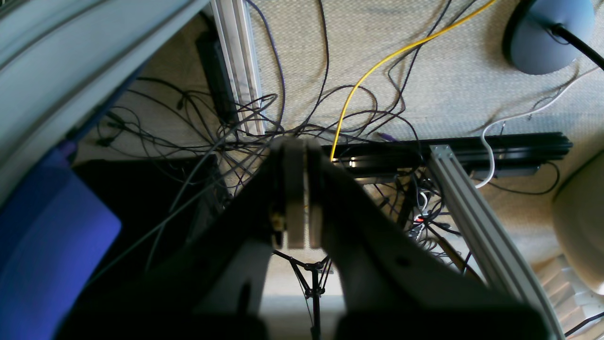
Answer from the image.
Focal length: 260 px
Guess how far the spot at x=104, y=131 is from the lens. [cm]
Answer:
74.5 cm
in the picture how much farther away the spot at x=411, y=227 is than the spot at x=467, y=183
[cm]
Answer:
21.6 cm
whether the spot at x=376, y=28 is farther from the viewer than the spot at x=601, y=214
Write 1 for yes and 0 for no.
Answer:
0
Is distance camera to the spot at x=422, y=127 smaller than 200 cm? Write 1 for yes and 0 for no.
Answer:
1
Need depth of the spot at x=445, y=107 from the camera. [cm]
Answer:
68.7 cm
